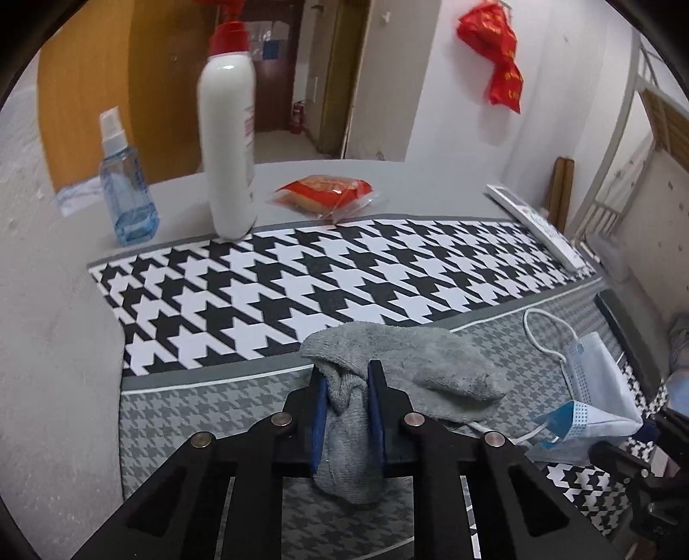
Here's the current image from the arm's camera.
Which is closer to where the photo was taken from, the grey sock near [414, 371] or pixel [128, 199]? The grey sock near [414, 371]
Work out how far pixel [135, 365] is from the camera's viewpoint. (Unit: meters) 0.118 meters
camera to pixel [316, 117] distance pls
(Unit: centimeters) 236.3 centimeters
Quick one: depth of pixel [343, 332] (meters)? 0.118 meters
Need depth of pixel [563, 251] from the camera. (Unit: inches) 9.9 inches
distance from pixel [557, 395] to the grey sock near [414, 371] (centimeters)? 12.8 centimeters
